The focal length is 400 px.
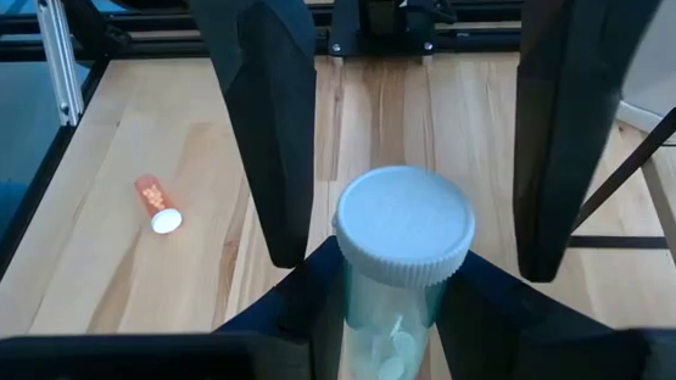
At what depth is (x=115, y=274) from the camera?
377mm

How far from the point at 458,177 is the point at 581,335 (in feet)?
1.131

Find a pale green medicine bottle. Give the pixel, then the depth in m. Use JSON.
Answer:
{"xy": [385, 341], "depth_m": 0.092}

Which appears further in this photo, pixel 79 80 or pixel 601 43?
pixel 79 80

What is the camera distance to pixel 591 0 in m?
0.065

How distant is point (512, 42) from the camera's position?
1.480 ft

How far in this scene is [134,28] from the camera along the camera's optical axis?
20.89 inches

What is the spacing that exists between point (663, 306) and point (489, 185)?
0.555ft

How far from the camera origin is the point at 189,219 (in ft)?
1.300

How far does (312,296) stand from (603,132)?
6.3 centimetres

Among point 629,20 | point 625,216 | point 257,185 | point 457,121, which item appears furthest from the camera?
point 457,121

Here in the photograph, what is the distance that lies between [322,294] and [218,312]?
1.012 feet

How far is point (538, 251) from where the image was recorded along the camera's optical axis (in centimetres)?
8.3

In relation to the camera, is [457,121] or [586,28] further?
[457,121]

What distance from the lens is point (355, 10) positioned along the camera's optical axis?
484 mm

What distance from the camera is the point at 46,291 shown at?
1.231 feet

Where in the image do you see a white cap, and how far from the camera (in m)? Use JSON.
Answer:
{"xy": [404, 225], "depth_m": 0.076}

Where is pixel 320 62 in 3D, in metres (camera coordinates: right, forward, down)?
(-0.020, 0.480, -0.155)

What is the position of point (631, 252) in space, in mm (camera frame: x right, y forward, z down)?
(257, 333, 55)
